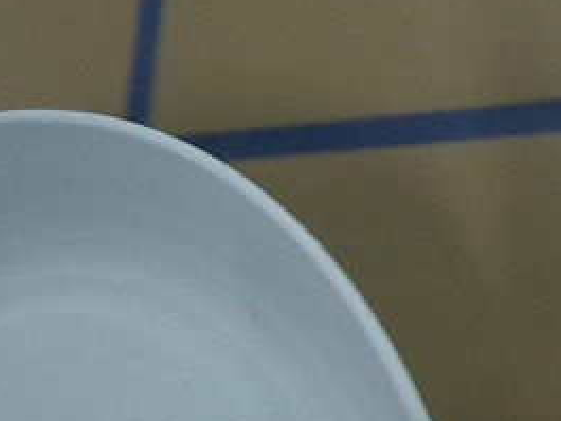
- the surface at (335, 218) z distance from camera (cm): 28.5
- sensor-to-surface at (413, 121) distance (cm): 28.3
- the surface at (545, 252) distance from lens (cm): 25.7
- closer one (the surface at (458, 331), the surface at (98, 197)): surface at (98, 197)
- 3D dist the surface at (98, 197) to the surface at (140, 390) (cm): 4.4
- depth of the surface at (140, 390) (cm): 22.7
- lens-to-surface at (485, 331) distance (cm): 25.7
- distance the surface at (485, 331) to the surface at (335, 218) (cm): 5.6
